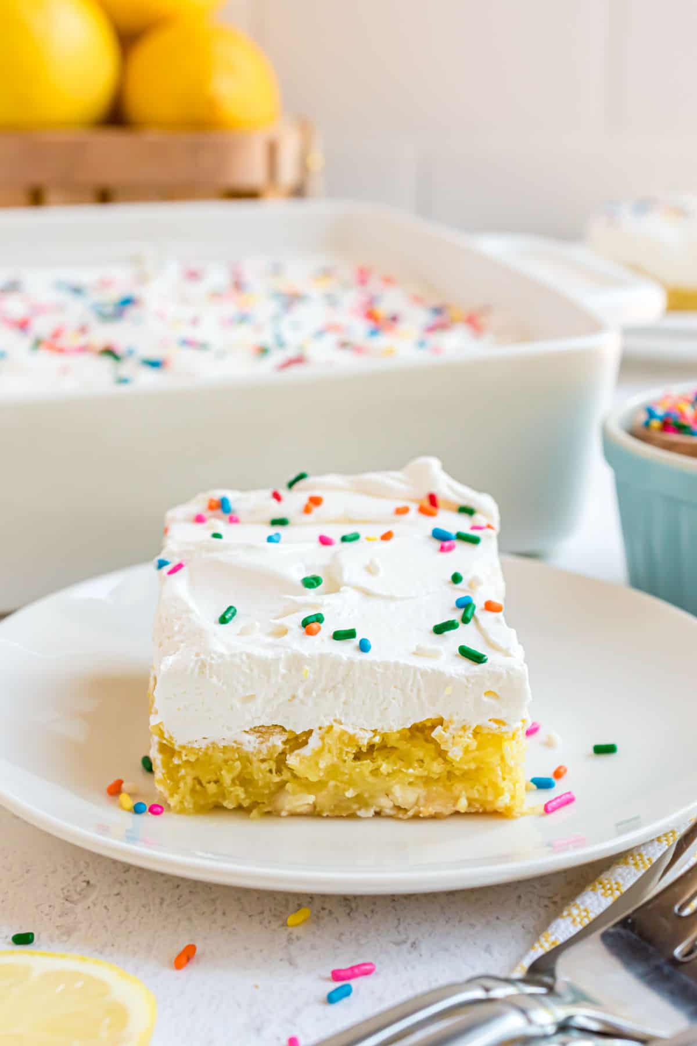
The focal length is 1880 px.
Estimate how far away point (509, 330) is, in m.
0.675
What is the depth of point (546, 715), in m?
0.497
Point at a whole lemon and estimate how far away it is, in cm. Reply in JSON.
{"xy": [200, 79], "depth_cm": 85.0}
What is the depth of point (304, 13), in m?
1.059
